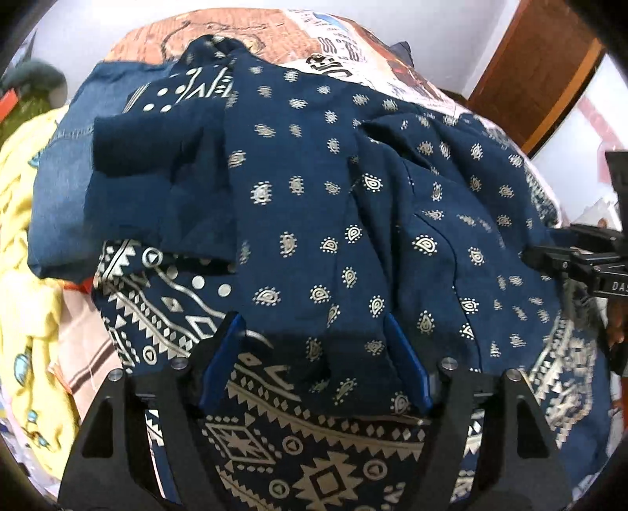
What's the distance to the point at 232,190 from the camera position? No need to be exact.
119 millimetres
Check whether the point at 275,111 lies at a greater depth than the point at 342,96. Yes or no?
no
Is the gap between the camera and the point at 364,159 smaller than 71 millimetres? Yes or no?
no
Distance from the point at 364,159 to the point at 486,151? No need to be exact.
105 millimetres
